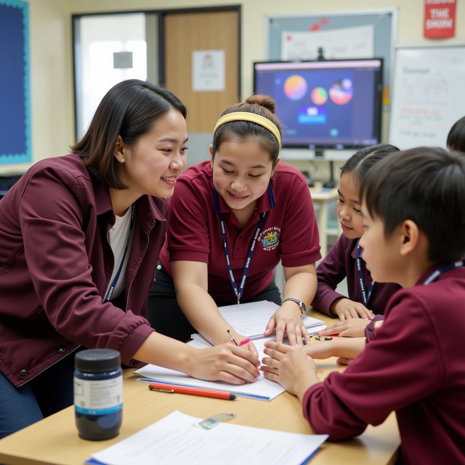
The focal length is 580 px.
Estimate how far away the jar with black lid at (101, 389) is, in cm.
95.4
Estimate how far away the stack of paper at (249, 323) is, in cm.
170.4
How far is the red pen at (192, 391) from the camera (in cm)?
117.6
